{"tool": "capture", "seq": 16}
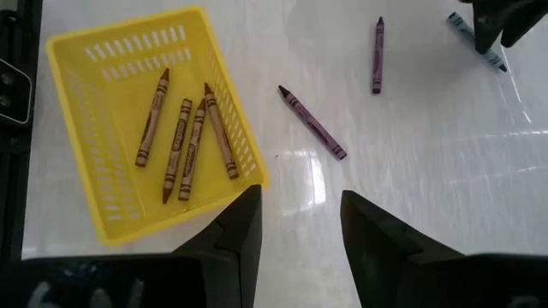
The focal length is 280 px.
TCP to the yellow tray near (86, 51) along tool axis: 5.2 inches
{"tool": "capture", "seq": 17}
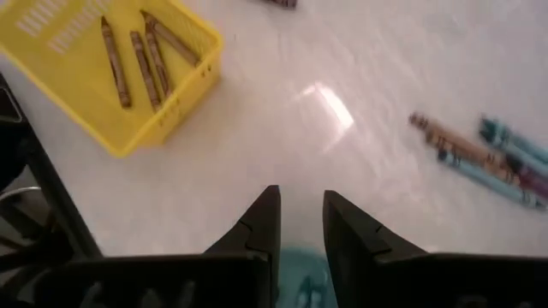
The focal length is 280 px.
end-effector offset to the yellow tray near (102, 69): left 6.9 inches, up 1.6 inches, forward 6.9 inches
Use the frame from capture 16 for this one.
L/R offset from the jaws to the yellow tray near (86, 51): left 6.2 inches
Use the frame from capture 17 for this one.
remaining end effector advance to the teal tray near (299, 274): 3.3 inches
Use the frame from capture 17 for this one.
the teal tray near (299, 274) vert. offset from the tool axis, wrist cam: down 4.6 inches
